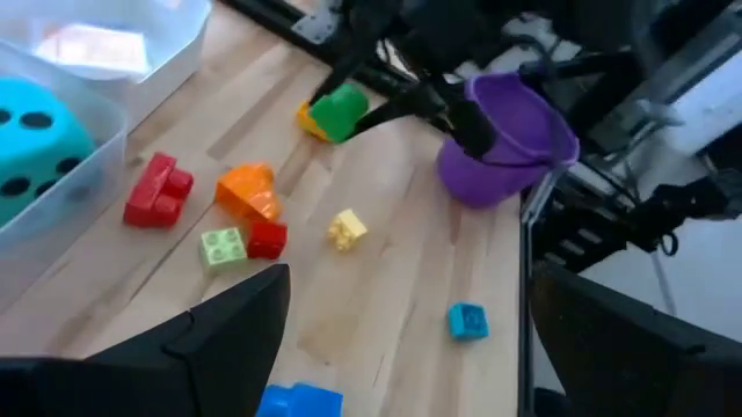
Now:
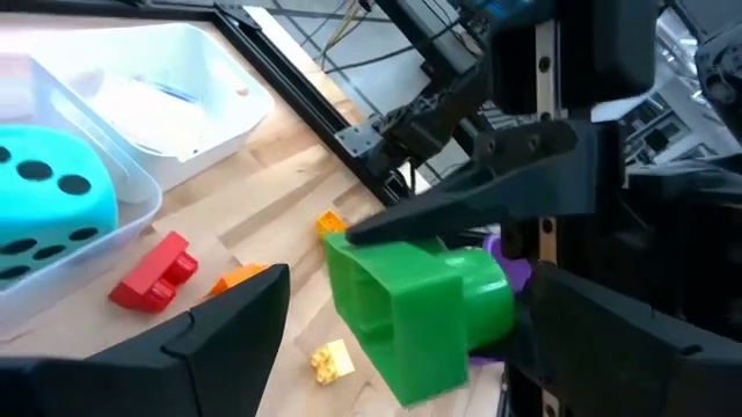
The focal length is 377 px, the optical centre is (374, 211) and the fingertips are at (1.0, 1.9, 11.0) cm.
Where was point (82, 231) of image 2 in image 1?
[64, 162]
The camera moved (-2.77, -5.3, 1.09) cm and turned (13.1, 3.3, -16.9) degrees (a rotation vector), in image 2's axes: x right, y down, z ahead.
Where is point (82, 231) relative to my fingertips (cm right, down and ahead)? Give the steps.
Match in image 1: (64, 162)
Lens distortion: small
Corrected for the turn = (64, 162) rotated by (-13.1, -3.3, 16.9) degrees = (53, 154)
Parallax in y = 154 - 231 = -77 px
Pixels from centre = 154 - 211 = -57 px
Depth = (focal length × move down - pixels from centre × move ahead) / parallax = (377 × (-5.3) - (-57) × 1.09) / (-77) = (-1998.1 - (-62.13)) / (-77) = -1935.97 / (-77) = 25.1 cm
Right of the camera ≈ -19.7 cm
Down from the camera ≈ 1.3 cm
From the fingertips = (right, down, depth) - fingertips = (-19.7, 1.3, 25.1) - (1.0, 1.9, 11.0) = (-20.7, -0.6, 14.1) cm
If I closed now, would that point be between the fingertips? no
